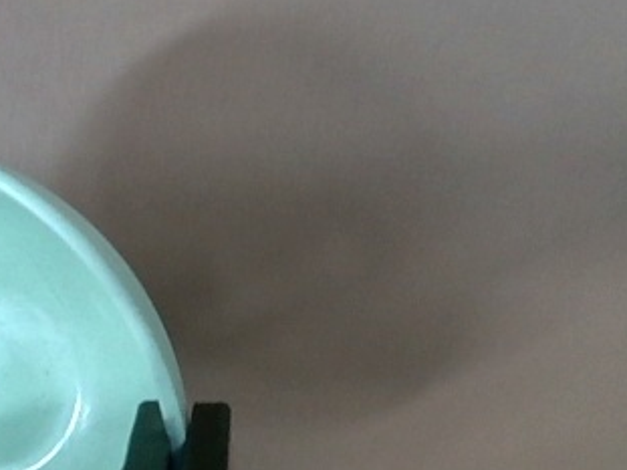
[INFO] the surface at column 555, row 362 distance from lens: 26.4cm
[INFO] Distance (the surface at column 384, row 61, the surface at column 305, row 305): 8.4cm
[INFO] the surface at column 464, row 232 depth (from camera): 25.3cm
